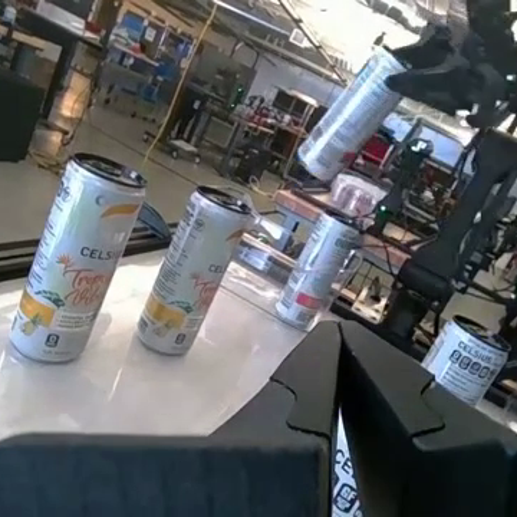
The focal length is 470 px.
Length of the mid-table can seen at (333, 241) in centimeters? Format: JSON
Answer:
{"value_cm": 16.4}
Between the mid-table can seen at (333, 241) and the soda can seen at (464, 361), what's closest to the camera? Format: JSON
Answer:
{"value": "soda can"}
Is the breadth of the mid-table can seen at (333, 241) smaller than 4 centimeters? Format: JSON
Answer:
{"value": false}
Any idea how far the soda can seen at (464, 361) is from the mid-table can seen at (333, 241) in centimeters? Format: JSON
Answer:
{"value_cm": 27.4}
